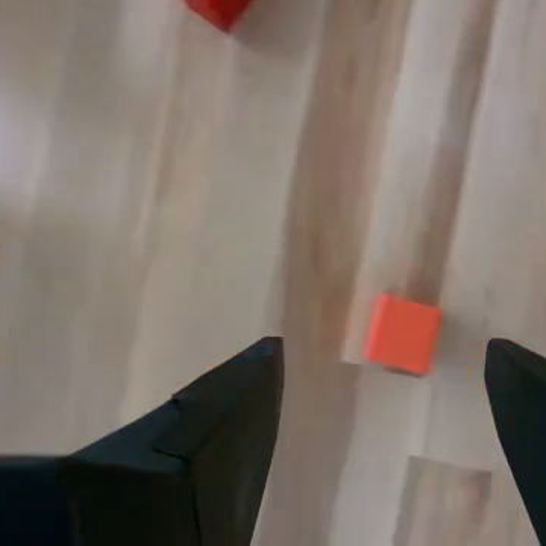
The remaining forward travel before the fingers are even with the small orange cube at [404, 325] is 11 cm.
